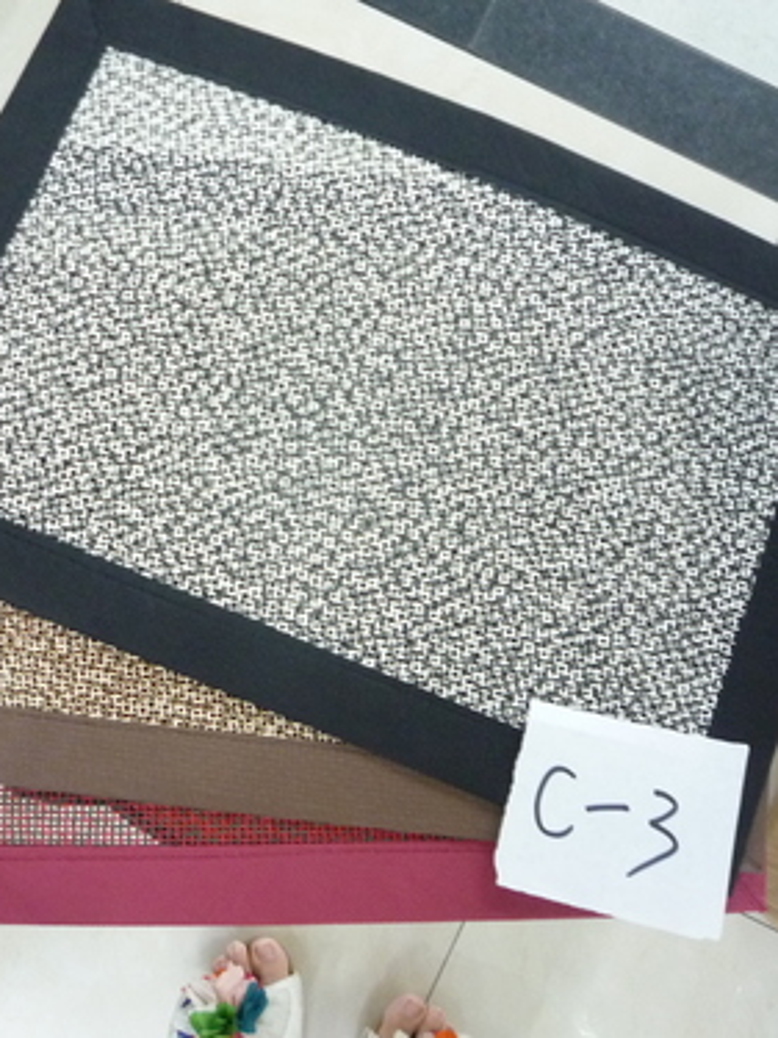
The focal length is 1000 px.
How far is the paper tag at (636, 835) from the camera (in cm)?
86.0
